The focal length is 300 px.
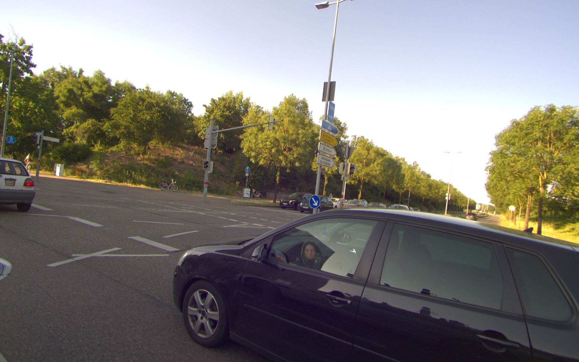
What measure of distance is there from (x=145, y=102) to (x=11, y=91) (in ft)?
36.3

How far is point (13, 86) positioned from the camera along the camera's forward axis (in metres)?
28.2

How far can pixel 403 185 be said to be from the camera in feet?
188

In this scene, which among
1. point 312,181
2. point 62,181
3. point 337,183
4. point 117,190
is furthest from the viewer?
point 337,183

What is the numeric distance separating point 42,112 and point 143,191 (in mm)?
12143

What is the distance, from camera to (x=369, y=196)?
249 ft

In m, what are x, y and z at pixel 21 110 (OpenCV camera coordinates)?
(-26.33, -7.34, 29.06)

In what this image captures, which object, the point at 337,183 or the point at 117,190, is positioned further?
the point at 337,183

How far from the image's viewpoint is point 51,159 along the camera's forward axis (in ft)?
114

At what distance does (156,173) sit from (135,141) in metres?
5.07

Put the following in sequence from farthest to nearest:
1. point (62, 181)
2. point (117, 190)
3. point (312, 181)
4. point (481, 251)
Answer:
point (312, 181) → point (62, 181) → point (117, 190) → point (481, 251)

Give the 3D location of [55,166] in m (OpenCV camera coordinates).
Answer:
(-22.72, -2.08, 28.77)

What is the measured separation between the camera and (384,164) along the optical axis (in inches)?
1854

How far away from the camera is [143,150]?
34.6m

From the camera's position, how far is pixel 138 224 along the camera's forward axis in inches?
338

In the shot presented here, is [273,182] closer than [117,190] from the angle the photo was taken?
No

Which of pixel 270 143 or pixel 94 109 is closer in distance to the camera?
pixel 270 143

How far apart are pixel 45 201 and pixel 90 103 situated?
38.7m

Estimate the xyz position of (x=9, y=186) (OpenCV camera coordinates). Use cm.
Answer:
(-691, -5, 731)

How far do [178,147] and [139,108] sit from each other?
8.89m

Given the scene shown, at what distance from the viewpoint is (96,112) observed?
148 feet

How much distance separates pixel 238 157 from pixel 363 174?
18.9 m

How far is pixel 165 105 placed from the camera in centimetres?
3549
